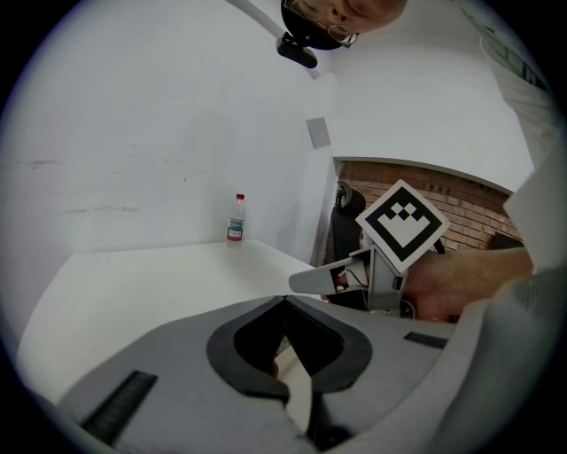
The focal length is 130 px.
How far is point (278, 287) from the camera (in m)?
0.37
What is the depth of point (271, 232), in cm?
88.0
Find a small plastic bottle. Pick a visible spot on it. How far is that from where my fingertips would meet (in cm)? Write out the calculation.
Where the fingertips would meet: pixel (293, 287), depth ≈ 11.0 cm
Small plastic bottle: pixel (235, 232), depth ≈ 53.9 cm
Ahead = object depth - fingertip depth = 53.9 - 11.0 = 42.9 cm
Right of the fingertips ≈ -21.3 cm
Down from the fingertips ≈ -2.5 cm
Distance = sqrt(ahead^2 + right^2 + down^2) = sqrt(42.9^2 + (-21.3)^2 + (-2.5)^2) = 48.0 cm
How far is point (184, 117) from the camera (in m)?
0.35
